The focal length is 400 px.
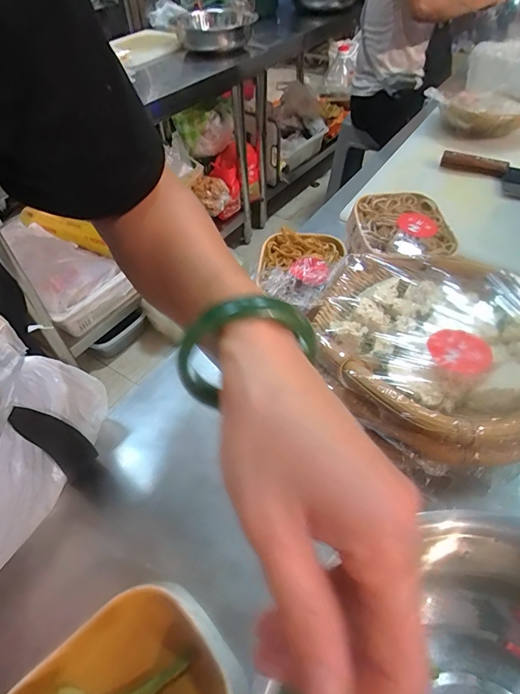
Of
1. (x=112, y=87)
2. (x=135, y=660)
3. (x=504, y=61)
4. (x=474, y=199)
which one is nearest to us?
(x=112, y=87)

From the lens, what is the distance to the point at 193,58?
53.48 inches

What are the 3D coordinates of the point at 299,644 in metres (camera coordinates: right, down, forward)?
(0.012, 0.087, 0.117)

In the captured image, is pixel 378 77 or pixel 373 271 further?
pixel 378 77

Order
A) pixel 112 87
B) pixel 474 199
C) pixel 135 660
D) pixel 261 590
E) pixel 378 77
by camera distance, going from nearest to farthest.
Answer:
1. pixel 112 87
2. pixel 135 660
3. pixel 261 590
4. pixel 474 199
5. pixel 378 77

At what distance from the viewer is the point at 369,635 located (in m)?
0.112

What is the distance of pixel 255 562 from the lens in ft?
1.116

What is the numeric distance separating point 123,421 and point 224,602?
0.665 ft

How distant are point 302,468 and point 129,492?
31.7 cm

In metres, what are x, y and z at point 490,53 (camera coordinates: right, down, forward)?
(0.541, -0.689, 0.936)

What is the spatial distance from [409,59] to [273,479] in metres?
1.836

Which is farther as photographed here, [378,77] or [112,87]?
[378,77]

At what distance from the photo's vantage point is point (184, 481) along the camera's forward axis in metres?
0.392

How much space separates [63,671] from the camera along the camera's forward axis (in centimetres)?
27.4

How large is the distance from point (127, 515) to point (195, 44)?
1.519m

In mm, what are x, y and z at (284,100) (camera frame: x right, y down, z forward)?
(143, -1417, 2297)

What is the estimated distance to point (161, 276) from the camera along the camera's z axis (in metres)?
0.243

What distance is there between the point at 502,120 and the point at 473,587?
2.837ft

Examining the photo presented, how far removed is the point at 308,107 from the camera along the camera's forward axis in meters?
2.091

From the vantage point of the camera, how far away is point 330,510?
0.119 meters

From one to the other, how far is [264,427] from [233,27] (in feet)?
5.461

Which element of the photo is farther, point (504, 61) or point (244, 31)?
point (244, 31)

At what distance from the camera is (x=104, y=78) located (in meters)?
0.194
